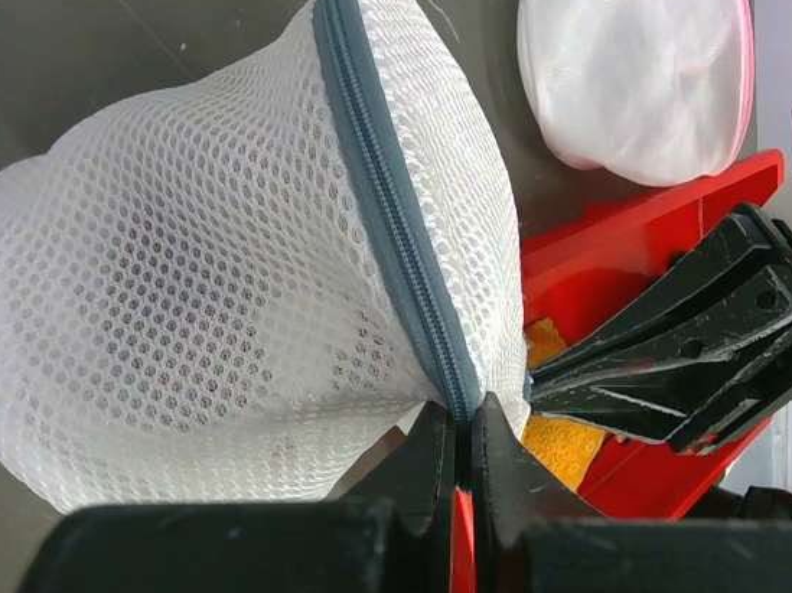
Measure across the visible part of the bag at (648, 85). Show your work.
True span ~ 14.5 cm
Endpoints: (524, 85), (752, 85)
Apparent span = 752 - 524 = 228 px
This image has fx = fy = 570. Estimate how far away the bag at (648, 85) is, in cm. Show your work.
Distance = focal length * true span / apparent span = 570 * 14.5 / 228 = 36.2 cm
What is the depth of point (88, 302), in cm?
16.0
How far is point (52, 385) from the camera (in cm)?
15.5
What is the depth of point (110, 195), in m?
0.159
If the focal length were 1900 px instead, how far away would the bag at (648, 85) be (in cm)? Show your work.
Distance = focal length * true span / apparent span = 1900 * 14.5 / 228 = 120.8 cm
